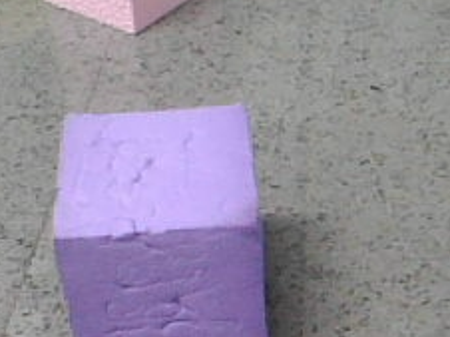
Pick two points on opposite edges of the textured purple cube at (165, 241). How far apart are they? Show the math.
Actual size ≈ 5.7 cm
Opposite edges: (55, 248), (262, 235)
Apparent size = √((262 − 55)² + (248 − 235)²) = 207 px
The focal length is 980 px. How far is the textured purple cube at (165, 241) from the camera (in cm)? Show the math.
Distance = focal length × actual size / apparent size = 980 × 5.7 / 207 = 27.0 cm
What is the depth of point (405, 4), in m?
0.47
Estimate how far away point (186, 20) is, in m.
0.47
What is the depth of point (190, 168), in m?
0.29
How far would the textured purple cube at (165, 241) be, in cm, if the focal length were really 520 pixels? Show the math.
Distance = focal length × actual size / apparent size = 520 × 5.7 / 207 = 14.3 cm
